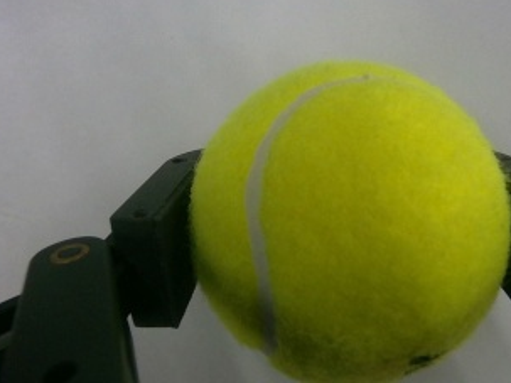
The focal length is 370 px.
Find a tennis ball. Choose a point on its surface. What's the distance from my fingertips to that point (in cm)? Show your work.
Where the fingertips would meet: at (340, 201), depth ≈ 11.2 cm
Tennis ball: at (349, 211), depth ≈ 6.1 cm
Ahead = object depth - fingertip depth = 6.1 - 11.2 = -5.1 cm
Right of the fingertips ≈ -0.2 cm
Down from the fingertips ≈ -0.1 cm
Distance = √(ahead² + right² + down²) = √((-5.1)² + (-0.2)² + (-0.1)²) = 5.1 cm
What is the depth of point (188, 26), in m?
0.12
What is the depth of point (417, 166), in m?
0.06
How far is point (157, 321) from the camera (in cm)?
7.7
